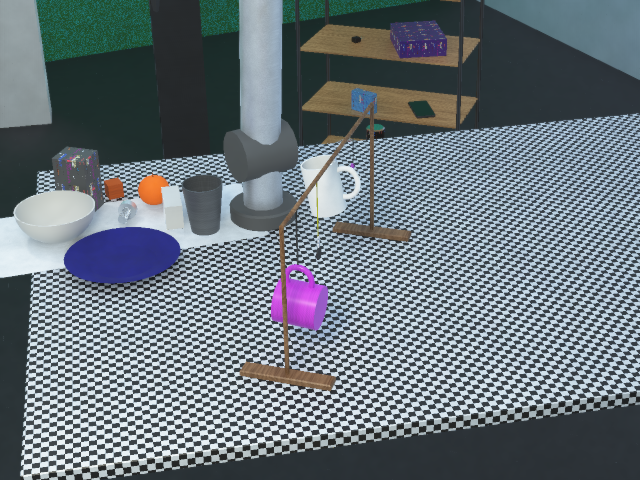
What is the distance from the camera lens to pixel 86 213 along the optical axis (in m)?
2.409

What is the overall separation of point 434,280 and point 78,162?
2.591 feet

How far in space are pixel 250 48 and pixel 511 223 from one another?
0.655 metres

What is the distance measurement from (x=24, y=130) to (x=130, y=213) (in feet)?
9.184

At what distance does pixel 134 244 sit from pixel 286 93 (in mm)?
3126

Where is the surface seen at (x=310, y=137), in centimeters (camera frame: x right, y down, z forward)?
(-4.1, -43.8, 491.2)

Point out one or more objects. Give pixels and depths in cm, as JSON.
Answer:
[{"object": "box", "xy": [79, 172], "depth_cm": 241.2}]

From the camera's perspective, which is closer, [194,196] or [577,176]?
[194,196]

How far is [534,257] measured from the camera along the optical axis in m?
2.264

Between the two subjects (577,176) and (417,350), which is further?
(577,176)

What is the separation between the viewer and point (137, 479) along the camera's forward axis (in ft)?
9.756

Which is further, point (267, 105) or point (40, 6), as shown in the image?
point (40, 6)

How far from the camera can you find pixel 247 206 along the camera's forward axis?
7.880ft

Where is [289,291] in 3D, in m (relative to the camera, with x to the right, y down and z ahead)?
(-0.050, 0.085, 1.897)

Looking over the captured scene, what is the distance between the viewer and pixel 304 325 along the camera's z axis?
1.902m

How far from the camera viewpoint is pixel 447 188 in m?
2.545

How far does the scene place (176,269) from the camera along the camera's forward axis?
2.252 m

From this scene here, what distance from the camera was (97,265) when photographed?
2263mm
